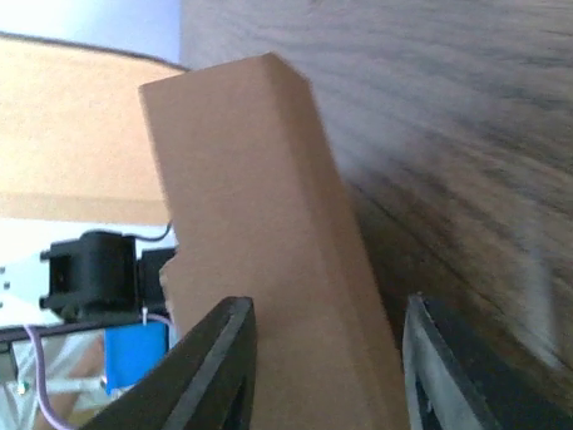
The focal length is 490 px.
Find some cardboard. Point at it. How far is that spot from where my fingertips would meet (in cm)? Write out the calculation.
Where the fingertips would meet: pixel (330, 324), depth ≈ 9.5 cm
Cardboard: pixel (258, 204), depth ≈ 11.3 cm
Ahead = object depth - fingertip depth = 11.3 - 9.5 = 1.8 cm
Right of the fingertips ≈ -1.6 cm
Down from the fingertips ≈ -2.1 cm
Straight-line distance = √(ahead² + right² + down²) = √(1.8² + (-1.6)² + (-2.1)²) = 3.2 cm
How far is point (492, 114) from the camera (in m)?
0.139
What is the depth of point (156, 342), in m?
1.001
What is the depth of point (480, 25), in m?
0.142
